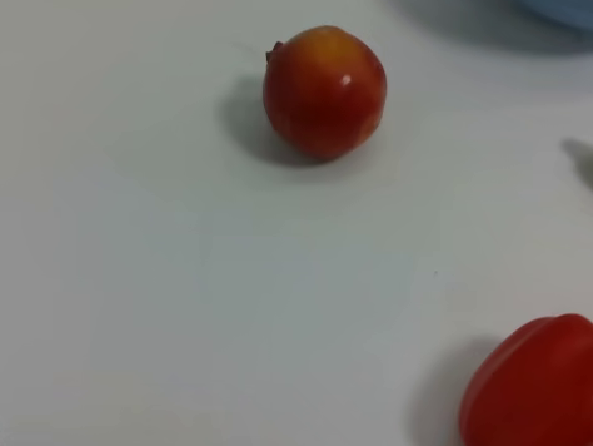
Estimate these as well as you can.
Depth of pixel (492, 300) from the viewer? ~401 millimetres
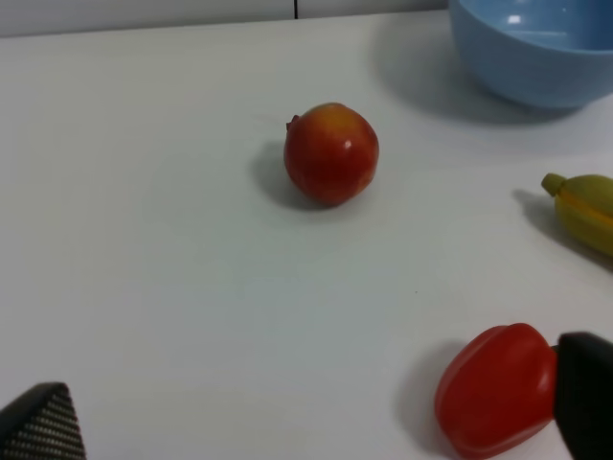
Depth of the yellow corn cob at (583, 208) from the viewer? ~414 millimetres
